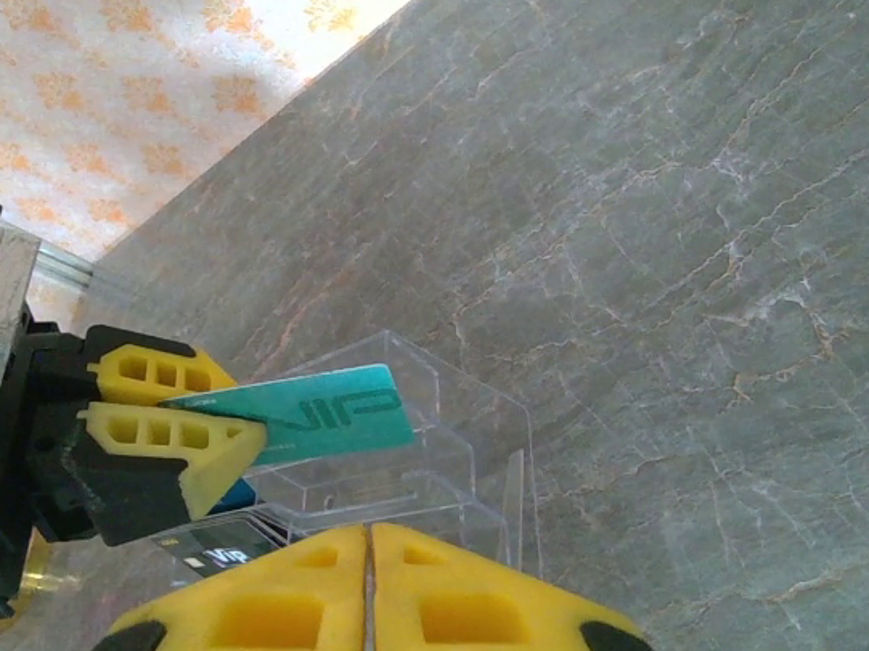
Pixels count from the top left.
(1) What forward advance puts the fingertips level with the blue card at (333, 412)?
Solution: It's 0.125 m.
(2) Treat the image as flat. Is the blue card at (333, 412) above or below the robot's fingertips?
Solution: The blue card at (333, 412) appears above the robot's fingertips in the image.
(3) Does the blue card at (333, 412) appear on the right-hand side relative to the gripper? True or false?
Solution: false
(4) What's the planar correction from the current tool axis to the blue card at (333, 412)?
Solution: It's 0.014 m left and 0.060 m down in the gripper's frame.
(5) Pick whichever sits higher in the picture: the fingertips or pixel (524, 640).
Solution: In the picture, the fingertips appear higher than pixel (524, 640).
